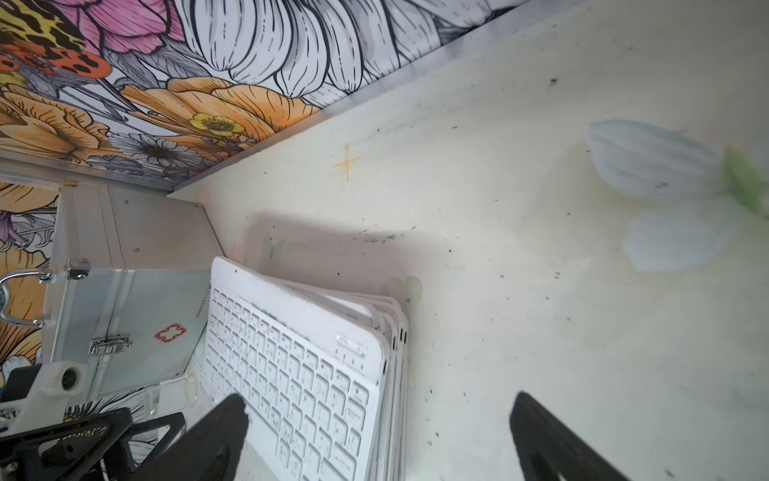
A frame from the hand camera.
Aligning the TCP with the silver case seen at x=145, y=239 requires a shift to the left.
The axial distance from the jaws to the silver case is 24.8 cm.
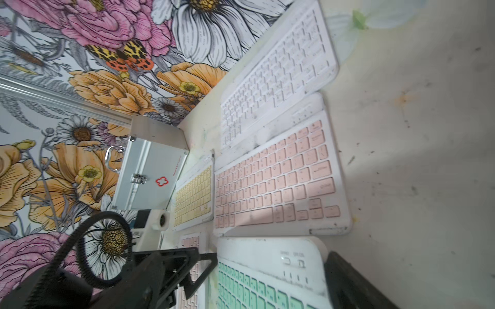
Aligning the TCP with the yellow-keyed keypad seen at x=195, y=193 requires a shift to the left.
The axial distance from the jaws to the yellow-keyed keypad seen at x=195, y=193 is 29.7 cm.
